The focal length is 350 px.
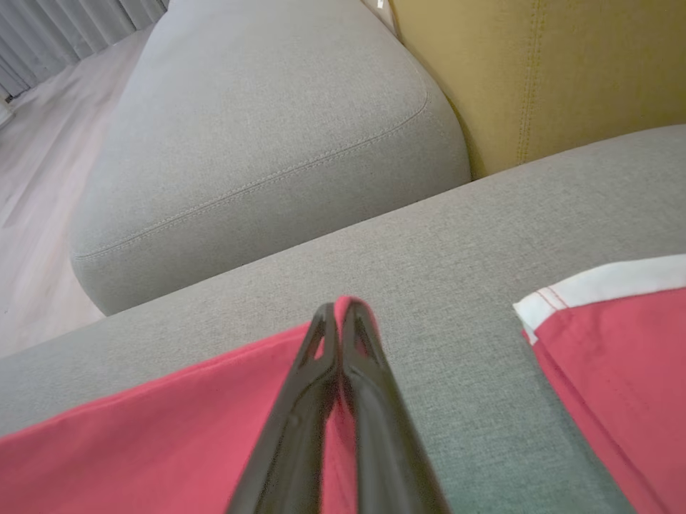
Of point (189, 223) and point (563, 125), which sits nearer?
point (563, 125)

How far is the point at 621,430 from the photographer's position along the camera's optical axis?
11.4cm

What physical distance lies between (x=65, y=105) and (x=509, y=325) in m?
2.995

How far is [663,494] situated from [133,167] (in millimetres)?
577

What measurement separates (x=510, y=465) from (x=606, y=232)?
0.151 m

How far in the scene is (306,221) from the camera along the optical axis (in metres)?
0.437

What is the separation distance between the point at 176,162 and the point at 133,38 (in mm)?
3216

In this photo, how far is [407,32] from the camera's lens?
22.58 inches

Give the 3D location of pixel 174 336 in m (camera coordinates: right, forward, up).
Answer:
(-0.125, 0.253, -0.059)

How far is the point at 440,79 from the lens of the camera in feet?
1.594

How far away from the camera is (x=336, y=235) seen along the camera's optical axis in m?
0.299

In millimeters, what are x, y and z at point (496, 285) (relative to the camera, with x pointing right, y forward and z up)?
(88, 202, -16)

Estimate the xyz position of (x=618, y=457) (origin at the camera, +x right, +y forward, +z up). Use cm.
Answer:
(9.4, 11.3, -6.8)

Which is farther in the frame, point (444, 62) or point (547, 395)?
point (444, 62)

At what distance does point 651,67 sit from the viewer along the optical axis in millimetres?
327

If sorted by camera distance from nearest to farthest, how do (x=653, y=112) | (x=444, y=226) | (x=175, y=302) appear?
(x=444, y=226) < (x=175, y=302) < (x=653, y=112)

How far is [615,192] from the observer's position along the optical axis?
23.5cm

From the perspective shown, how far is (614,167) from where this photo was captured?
0.256 meters

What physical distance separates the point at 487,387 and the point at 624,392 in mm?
57

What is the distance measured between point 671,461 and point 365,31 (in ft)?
2.008

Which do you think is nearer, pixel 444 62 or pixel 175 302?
pixel 175 302

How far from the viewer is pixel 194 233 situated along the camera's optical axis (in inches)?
16.99

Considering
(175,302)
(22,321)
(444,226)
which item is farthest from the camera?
(22,321)
